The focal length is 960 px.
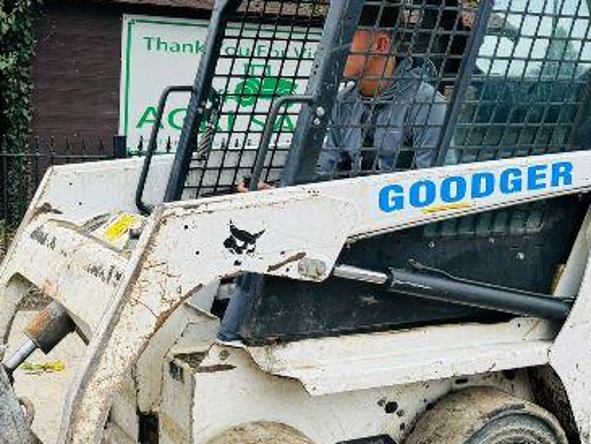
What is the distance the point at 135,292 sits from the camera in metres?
2.87

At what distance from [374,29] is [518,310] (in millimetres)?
1199

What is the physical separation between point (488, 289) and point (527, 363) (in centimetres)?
33

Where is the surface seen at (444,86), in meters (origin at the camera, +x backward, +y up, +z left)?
(-3.68, 0.50, -0.54)

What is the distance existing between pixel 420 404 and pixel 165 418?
101cm

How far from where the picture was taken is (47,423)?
500 centimetres

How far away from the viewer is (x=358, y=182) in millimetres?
3194

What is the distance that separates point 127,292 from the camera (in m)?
2.87

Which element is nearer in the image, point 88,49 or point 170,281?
point 170,281

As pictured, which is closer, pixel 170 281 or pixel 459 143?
pixel 170 281

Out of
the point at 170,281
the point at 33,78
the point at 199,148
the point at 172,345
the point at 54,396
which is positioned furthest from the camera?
the point at 33,78

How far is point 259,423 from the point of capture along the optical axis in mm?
3256

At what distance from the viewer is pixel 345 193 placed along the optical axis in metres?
3.17

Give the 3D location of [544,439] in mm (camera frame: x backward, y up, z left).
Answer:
(-3782, -839, -949)

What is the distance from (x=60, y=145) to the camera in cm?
1105

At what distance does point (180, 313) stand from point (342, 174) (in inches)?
31.4

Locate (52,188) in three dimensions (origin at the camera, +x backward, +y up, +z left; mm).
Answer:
(-4298, 153, 1105)

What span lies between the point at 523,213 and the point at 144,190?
174 cm

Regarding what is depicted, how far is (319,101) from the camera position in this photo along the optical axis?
10.7ft

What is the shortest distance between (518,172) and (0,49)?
8.18 metres

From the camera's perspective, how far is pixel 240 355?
3.25 metres

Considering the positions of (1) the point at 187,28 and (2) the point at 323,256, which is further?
(1) the point at 187,28

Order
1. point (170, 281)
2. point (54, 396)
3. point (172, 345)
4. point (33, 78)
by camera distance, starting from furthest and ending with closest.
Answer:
point (33, 78) → point (54, 396) → point (172, 345) → point (170, 281)
